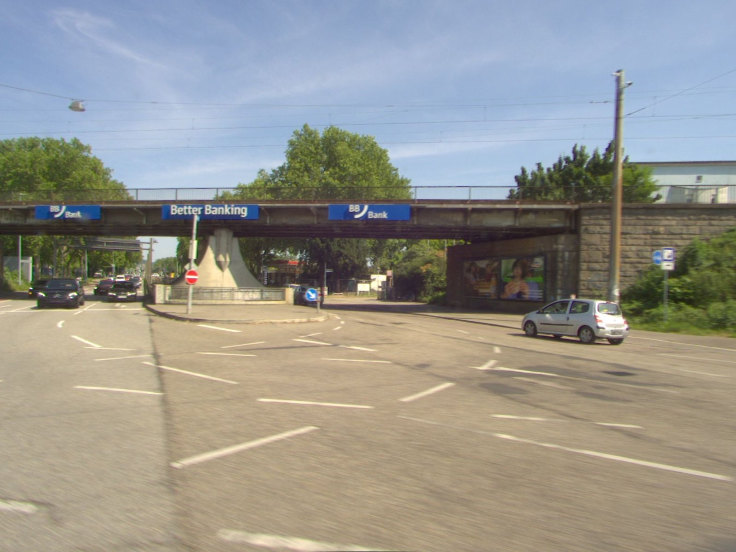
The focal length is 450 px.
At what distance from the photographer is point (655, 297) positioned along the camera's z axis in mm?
22951

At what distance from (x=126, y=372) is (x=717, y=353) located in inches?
651

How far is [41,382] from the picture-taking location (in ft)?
21.8

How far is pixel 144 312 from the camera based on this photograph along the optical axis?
21775 mm

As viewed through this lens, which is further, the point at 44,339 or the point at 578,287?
the point at 578,287

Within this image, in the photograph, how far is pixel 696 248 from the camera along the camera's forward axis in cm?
2230

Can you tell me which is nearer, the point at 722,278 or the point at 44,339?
the point at 44,339

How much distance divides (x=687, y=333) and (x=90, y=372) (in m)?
21.1

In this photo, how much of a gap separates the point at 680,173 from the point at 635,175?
30.1 meters

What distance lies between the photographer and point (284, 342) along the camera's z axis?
39.1 ft

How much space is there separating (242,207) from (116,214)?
1011 cm

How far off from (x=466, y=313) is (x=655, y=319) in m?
9.85

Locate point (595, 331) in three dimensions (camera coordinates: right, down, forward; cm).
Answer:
(728, 171, 1453)

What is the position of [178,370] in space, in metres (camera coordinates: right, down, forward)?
(-3.31, 1.57, 7.79)

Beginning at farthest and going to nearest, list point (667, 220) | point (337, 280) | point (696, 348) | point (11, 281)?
point (337, 280)
point (11, 281)
point (667, 220)
point (696, 348)

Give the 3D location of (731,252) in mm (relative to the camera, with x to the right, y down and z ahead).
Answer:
(17492, -1069, 21981)

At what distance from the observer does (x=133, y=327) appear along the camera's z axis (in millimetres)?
14862

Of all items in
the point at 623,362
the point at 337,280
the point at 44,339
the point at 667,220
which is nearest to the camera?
the point at 623,362

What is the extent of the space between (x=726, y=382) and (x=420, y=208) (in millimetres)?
20567

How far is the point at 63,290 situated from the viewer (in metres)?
24.2

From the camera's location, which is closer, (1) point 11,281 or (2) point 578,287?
(2) point 578,287

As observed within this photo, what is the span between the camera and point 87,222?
3592 cm

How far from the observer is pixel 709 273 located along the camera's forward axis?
68.8 feet
